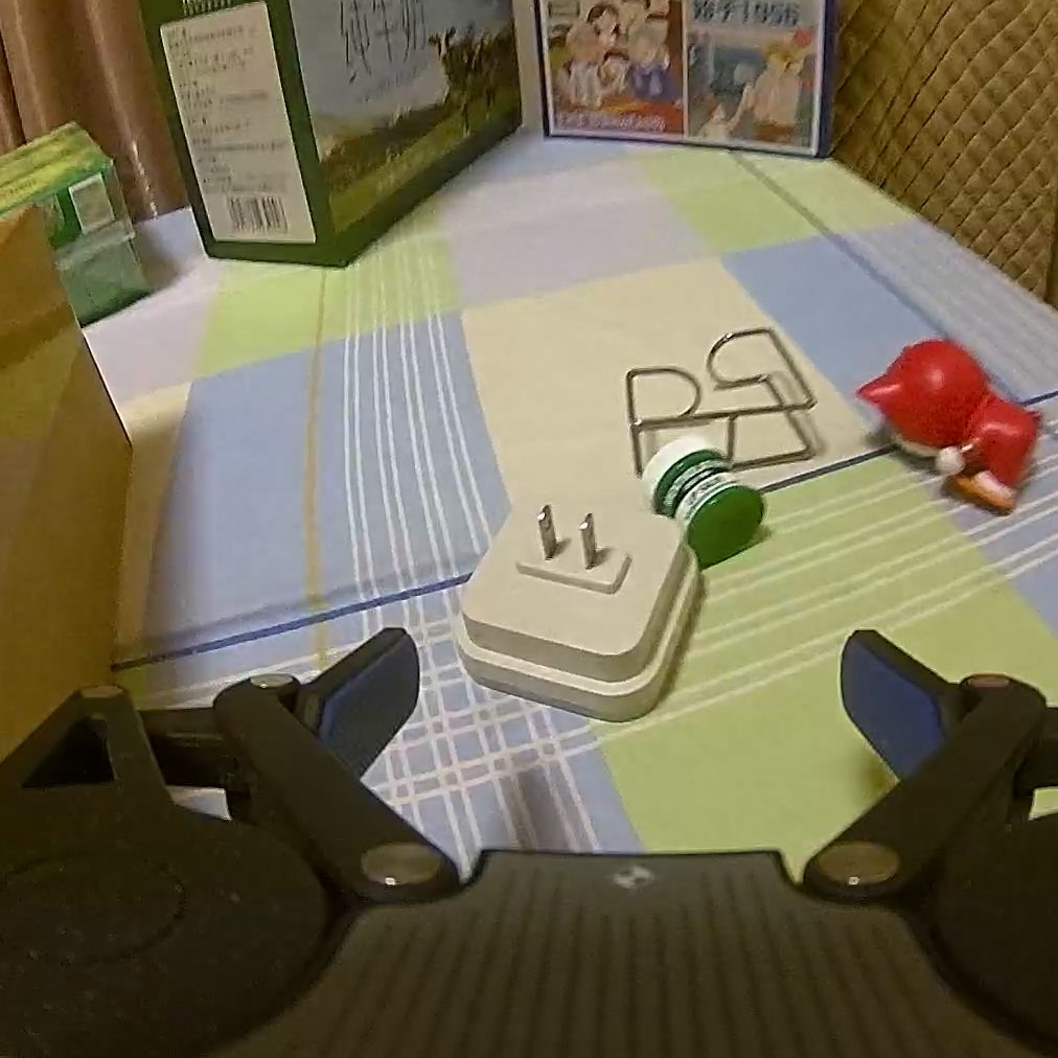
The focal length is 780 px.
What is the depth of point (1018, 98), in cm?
69.6
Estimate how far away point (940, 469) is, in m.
0.27
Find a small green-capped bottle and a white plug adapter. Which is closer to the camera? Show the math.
Small green-capped bottle: at (706, 498), depth ≈ 25.0 cm
White plug adapter: at (577, 618), depth ≈ 21.3 cm
Comparison: 21.3 < 25.0
Closer: white plug adapter
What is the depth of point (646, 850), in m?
0.18
